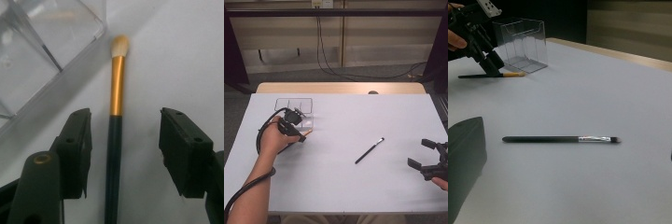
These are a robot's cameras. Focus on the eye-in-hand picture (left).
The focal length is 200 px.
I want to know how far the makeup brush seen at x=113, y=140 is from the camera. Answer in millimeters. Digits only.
117
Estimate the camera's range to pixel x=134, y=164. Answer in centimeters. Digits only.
12
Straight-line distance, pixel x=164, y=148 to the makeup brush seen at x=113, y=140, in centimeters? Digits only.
3
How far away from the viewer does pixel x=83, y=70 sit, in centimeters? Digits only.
13
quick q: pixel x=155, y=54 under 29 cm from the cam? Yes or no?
yes
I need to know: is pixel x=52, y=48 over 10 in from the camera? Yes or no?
no
